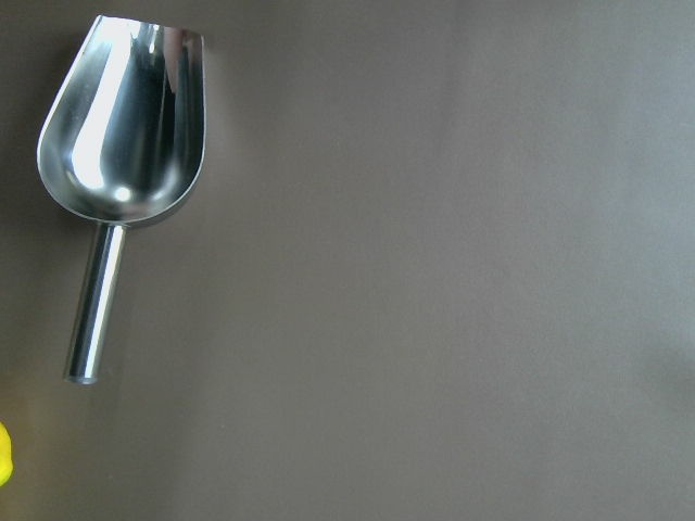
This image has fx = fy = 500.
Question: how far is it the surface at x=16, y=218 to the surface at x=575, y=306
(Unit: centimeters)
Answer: Approximately 40.3 centimeters

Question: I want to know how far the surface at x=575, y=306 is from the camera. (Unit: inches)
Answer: Approximately 15.0 inches

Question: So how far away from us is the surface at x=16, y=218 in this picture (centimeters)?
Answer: Approximately 33.9 centimeters

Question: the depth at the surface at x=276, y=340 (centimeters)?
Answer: Approximately 35.7 centimeters

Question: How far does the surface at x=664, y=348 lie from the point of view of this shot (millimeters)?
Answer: Approximately 387 millimeters

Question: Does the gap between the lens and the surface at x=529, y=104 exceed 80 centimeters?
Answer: No

